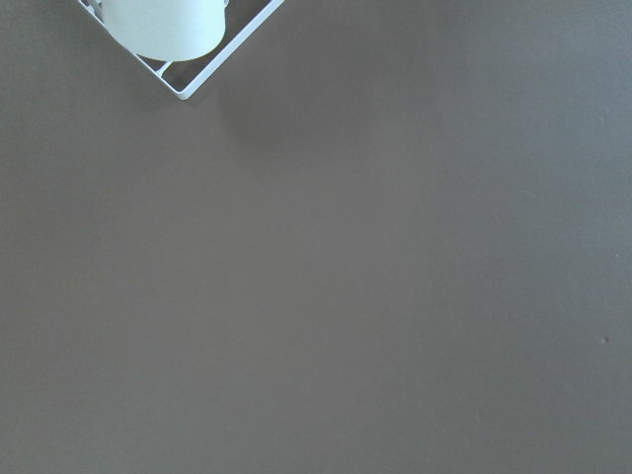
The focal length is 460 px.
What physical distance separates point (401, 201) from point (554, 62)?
0.180 m

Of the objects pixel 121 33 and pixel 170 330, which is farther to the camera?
pixel 170 330

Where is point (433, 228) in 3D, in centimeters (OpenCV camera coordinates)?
(9.7, -0.9, 38.1)

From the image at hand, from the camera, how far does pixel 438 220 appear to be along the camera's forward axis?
38.2 cm

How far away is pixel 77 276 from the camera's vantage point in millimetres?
372

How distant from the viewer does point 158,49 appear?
294 mm

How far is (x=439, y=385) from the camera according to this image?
0.374 metres

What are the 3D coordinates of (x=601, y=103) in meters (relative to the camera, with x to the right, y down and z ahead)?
(0.244, -0.117, 0.392)

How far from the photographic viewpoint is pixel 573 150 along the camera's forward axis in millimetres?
388

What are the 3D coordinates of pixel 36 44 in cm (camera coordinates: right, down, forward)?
(-23.5, -16.3, 38.3)

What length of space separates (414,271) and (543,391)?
5.68 inches

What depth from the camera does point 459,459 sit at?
370mm

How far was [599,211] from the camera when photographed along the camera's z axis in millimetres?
386

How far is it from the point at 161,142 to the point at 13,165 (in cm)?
12.2

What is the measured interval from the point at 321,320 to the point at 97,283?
184 mm

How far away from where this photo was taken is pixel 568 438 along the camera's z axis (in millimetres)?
373

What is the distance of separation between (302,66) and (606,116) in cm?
26.3

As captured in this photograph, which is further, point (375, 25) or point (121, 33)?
point (375, 25)

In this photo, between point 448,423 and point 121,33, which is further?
point 448,423

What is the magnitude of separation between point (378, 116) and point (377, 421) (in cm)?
25.1

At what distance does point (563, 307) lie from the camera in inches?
14.96
